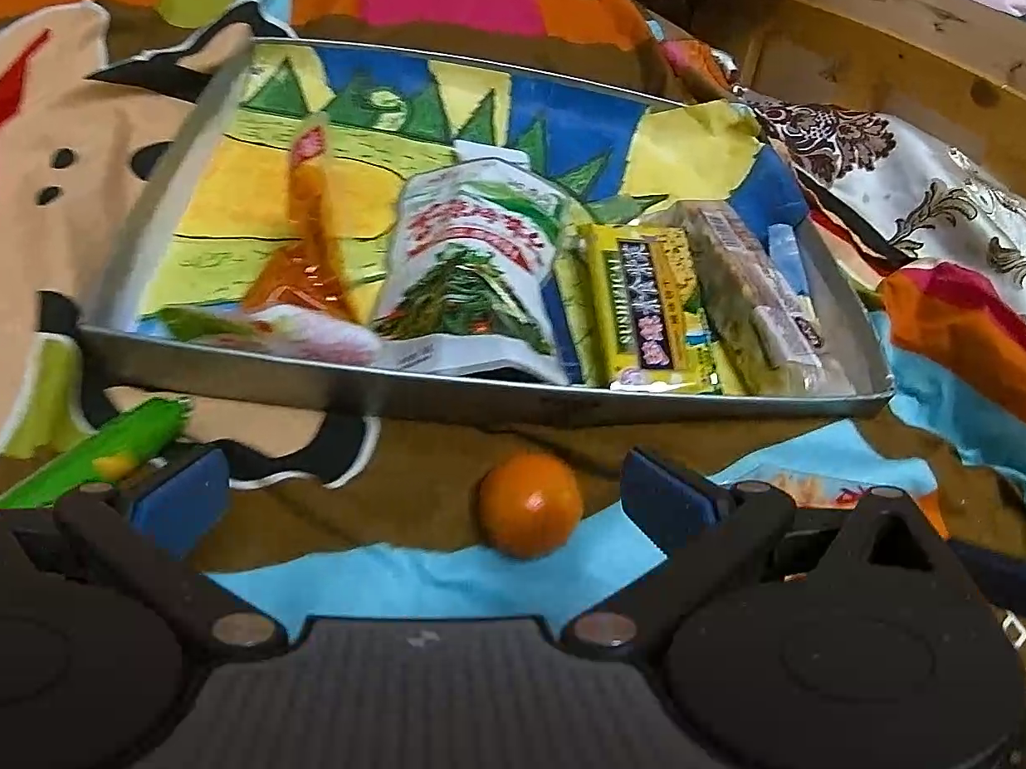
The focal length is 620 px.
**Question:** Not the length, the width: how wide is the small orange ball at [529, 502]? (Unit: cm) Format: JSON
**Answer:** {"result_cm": 3.3}

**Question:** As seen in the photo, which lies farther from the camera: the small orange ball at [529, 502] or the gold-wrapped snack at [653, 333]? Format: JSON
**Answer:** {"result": "gold-wrapped snack"}

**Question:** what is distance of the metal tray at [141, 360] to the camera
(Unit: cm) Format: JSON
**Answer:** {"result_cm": 21.0}

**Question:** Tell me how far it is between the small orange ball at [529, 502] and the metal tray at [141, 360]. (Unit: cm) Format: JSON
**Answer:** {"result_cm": 14.6}

